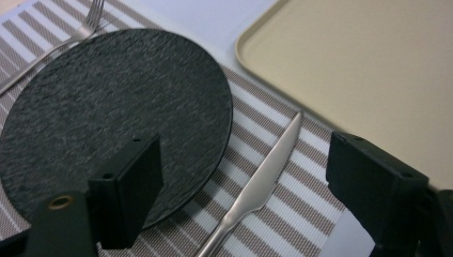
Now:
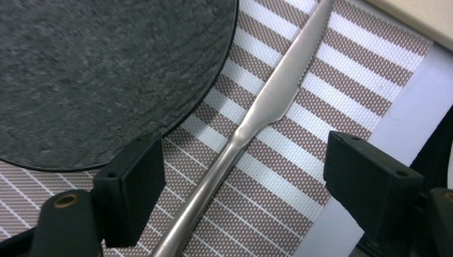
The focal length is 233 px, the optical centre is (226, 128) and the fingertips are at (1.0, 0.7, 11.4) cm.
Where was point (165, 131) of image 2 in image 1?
[169, 212]
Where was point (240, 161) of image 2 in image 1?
[227, 243]
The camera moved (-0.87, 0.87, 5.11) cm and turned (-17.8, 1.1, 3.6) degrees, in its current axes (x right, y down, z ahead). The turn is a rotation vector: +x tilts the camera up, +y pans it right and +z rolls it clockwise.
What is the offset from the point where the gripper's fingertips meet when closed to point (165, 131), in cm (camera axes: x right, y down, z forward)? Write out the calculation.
In image 1: (169, 212)
Lens distortion: small
Without the rotation = (169, 212) rotated by (17.8, -1.1, -3.6) degrees = (171, 140)
Parallax in y = 140 - 131 = 9 px, too small to triangulate
Depth by eye ≈ 14.0 cm
Right of the camera = (x - centre x) × depth / focal length = (165 - 226) × 14.0 / 233 = -3.7 cm
Down from the camera = (y - centre y) × depth / focal length = (131 - 128) × 14.0 / 233 = 0.2 cm
Offset = (right, down, depth) - fingertips = (-3.7, 0.2, 14.0) - (1.0, 0.7, 11.4) = (-4.7, -0.5, 2.6) cm
Between the fingers? no
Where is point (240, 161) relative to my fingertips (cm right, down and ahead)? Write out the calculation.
In image 1: (227, 243)
Lens distortion: small
Without the rotation = (227, 243) rotated by (17.8, -1.1, -3.6) degrees = (227, 163)
Parallax in x = 227 - 240 = -13 px
Pixels from centre = 227 - 226 = 1 px
Depth = (focal length × move right - pixels from centre × move ahead) / parallax = (233 × (-0.87) - 1 × 5.11) / (-13) = (-202.71 - 5.11) / (-13) = -207.82 / (-13) = 16.0 cm
Right of the camera = (x - centre x) × depth / focal length = (240 - 226) × 16.0 / 233 = 1.0 cm
Down from the camera = (y - centre y) × depth / focal length = (161 - 128) × 16.0 / 233 = 2.3 cm
Offset = (right, down, depth) - fingertips = (1.0, 2.3, 16.0) - (1.0, 0.7, 11.4) = (0.0, 1.6, 4.6) cm
Between the fingers? no
